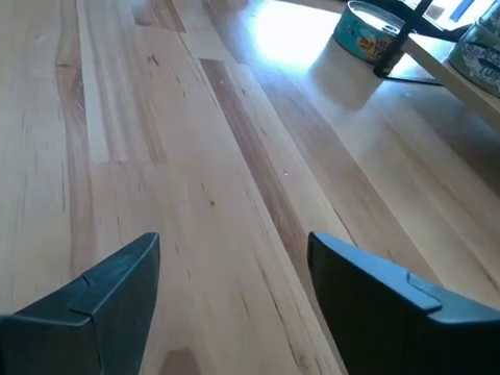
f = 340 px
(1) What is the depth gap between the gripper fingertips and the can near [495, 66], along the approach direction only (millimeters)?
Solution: Roughly 184 millimetres.
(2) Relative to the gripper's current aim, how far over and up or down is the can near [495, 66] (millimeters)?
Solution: Right 215 millimetres; up 53 millimetres.
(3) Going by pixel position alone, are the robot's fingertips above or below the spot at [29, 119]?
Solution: Below.
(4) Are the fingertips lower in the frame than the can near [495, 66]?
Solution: Yes.
